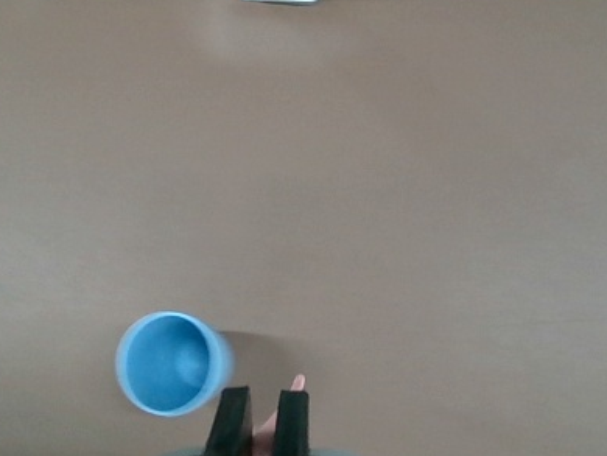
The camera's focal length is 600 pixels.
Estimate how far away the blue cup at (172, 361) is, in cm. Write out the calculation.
Real span: about 8.7 cm
Opposite edges: (137, 407), (203, 324)
Apparent span = sqrt((203 - 137)^2 + (407 - 324)^2) = 106 px
Distance from the camera = focal length * real span / apparent span = 600 * 8.7 / 106 = 49.2 cm
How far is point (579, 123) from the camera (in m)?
0.58
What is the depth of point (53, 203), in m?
0.62
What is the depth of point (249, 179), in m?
0.60
